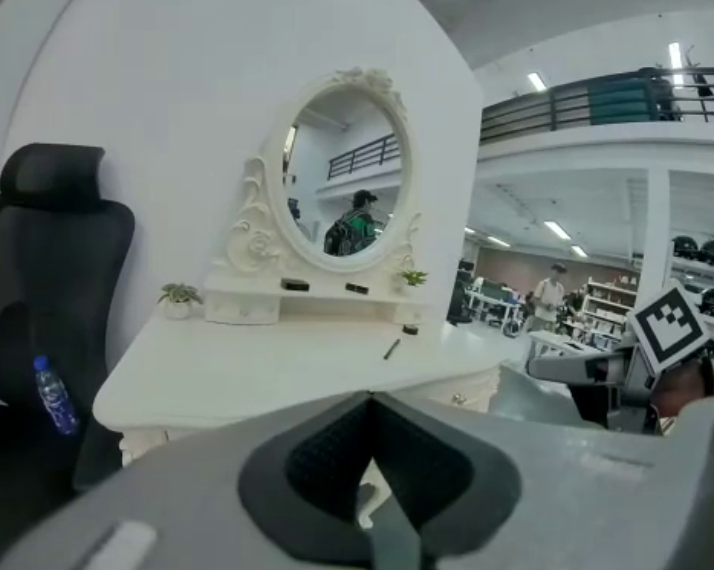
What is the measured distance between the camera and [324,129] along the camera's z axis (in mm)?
639

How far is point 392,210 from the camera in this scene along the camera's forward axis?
845mm

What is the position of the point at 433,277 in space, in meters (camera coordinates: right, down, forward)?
(0.334, -0.033, 0.977)

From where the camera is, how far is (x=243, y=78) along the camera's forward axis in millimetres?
492

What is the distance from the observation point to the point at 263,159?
0.541 metres

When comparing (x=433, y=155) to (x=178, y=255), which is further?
(x=433, y=155)

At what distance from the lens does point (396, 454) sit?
0.274 ft

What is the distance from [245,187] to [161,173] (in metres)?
0.244

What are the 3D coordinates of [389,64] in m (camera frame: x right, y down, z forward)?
(0.113, -0.827, 0.658)

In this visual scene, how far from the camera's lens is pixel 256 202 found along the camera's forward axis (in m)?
0.568

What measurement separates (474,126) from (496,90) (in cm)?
316.3

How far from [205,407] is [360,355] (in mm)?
323

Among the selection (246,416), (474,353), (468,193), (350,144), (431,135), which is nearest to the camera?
(246,416)

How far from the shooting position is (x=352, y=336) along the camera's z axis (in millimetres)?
590

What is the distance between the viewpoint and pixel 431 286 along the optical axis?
0.986 meters

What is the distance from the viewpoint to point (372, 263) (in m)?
0.785

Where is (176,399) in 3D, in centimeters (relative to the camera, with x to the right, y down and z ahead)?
(-23.5, 15.0, 24.1)

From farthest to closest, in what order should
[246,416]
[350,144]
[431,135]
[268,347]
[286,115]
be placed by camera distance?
[431,135]
[350,144]
[286,115]
[268,347]
[246,416]

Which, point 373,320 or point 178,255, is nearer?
point 178,255

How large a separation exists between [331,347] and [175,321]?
353 millimetres

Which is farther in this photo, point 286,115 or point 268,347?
point 286,115

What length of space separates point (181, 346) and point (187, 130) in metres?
0.560

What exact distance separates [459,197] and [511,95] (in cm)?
337.7
